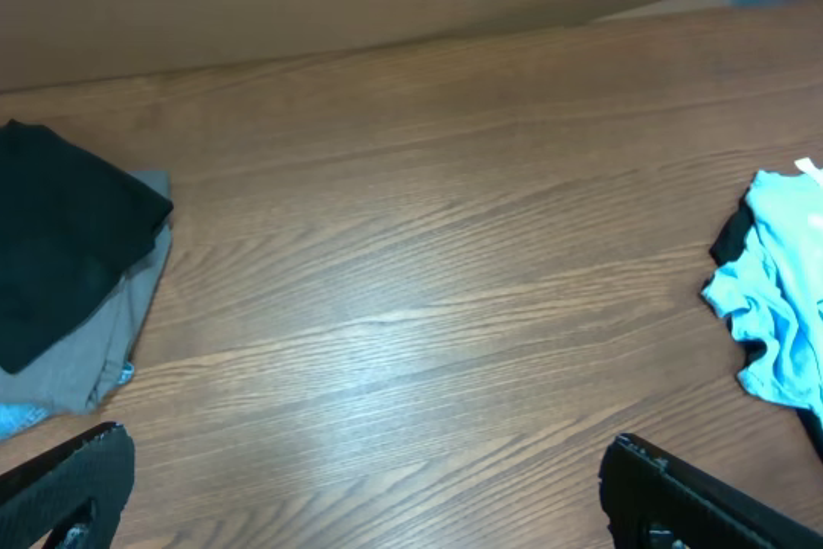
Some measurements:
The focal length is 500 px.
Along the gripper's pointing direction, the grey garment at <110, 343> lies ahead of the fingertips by 31.2 cm.
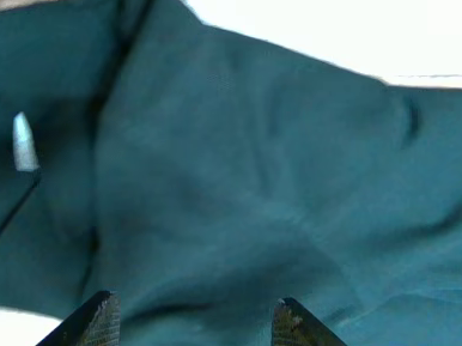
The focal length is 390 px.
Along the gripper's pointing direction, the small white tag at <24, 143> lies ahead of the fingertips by 12.3 cm.
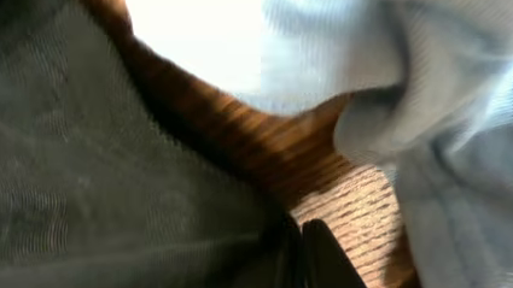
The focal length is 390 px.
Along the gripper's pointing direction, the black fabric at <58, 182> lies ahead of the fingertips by 1.6 cm.
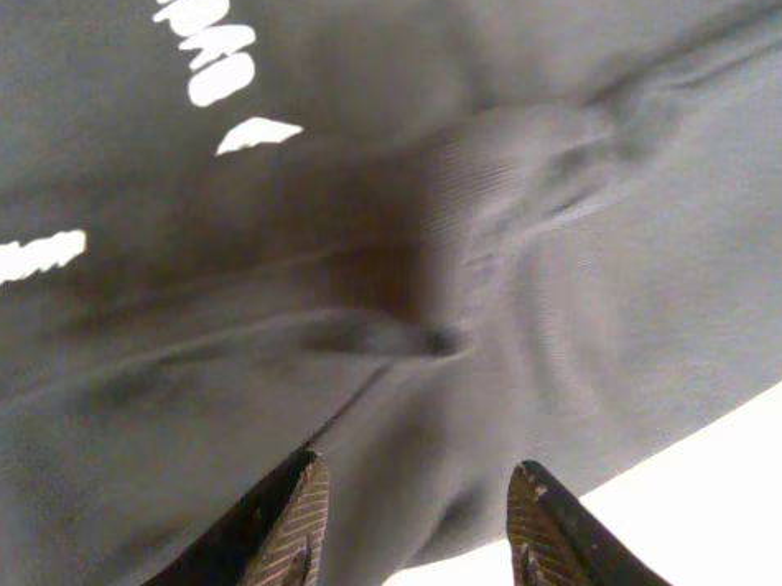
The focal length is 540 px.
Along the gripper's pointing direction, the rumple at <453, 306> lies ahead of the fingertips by 7.1 cm.
